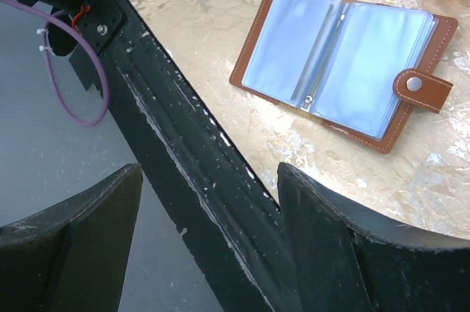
Viewed in portrait after a clockwise quarter-turn, does the card holder near (323, 55) lie toward the bottom or top?
[1] bottom [2] top
1
With the gripper at the image centre, which of its sides is more likely to bump the card holder near (323, 55), right or left?
[1] left [2] right
2
